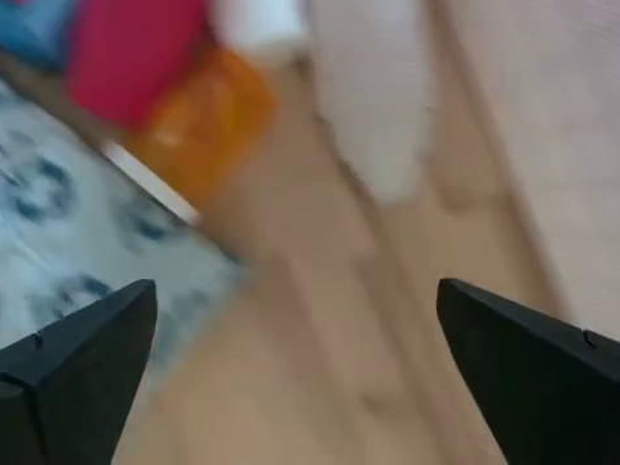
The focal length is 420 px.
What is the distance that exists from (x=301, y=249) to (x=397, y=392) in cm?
9.6

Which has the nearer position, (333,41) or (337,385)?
(333,41)

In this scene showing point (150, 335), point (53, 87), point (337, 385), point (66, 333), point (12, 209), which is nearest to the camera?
point (66, 333)

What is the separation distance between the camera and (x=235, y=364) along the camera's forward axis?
0.714ft

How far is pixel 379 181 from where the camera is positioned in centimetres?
22.7

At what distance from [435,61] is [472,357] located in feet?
0.60

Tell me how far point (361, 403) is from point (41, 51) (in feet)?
0.74

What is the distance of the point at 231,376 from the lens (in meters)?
0.22

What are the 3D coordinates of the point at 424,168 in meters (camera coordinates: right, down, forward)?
(0.061, -0.034, 0.233)

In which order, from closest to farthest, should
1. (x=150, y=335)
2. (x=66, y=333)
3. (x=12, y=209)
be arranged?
(x=66, y=333) < (x=150, y=335) < (x=12, y=209)

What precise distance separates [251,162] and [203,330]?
8.9 centimetres

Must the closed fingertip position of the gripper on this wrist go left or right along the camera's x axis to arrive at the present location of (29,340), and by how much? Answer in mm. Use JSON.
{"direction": "left", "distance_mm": 48}

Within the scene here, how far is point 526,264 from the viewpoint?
24.8 cm

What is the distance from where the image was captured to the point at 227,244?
213 mm

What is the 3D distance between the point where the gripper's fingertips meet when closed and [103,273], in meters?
0.10

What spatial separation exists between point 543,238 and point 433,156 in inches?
3.14

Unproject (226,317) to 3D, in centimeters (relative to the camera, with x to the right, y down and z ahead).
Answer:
(-4.3, 4.4, 21.5)

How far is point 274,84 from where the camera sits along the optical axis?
214mm

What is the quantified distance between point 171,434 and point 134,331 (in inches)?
6.06

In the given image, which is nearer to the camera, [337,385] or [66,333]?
[66,333]

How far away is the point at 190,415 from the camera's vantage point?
0.702 ft

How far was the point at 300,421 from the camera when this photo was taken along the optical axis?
0.743ft

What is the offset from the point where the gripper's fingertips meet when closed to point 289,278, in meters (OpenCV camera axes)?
(-0.011, 0.005, 0.111)

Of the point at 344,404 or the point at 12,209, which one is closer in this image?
the point at 12,209

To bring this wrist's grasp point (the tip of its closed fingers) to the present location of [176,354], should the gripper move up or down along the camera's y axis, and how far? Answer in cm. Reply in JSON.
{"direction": "down", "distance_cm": 4.2}

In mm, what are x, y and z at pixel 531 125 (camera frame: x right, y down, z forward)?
(122, -59, 244)

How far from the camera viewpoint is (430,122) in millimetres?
228
